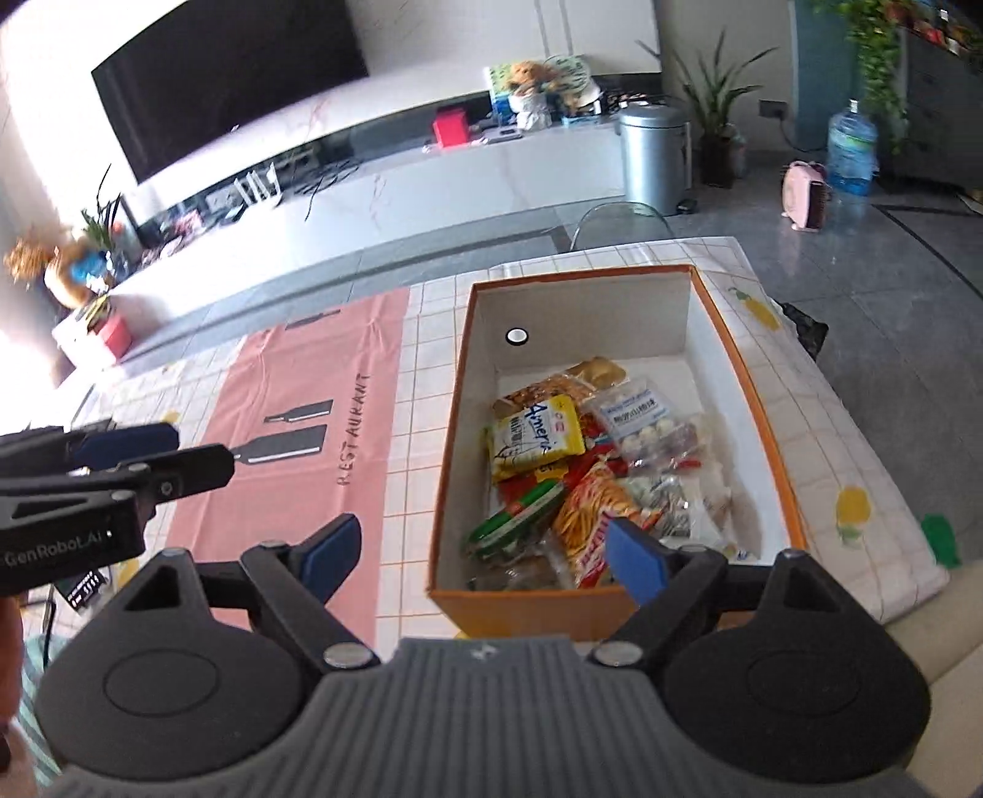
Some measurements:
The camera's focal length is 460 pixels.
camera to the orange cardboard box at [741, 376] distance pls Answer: 30.3 centimetres
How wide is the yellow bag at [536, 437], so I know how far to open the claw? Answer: 8.2 centimetres
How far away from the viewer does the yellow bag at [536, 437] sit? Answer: 38.4 centimetres
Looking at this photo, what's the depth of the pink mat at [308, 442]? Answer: 50.5 centimetres
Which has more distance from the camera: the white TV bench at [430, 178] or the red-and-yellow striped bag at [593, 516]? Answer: The white TV bench
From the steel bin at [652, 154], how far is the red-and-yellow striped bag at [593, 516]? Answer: 156.9 centimetres
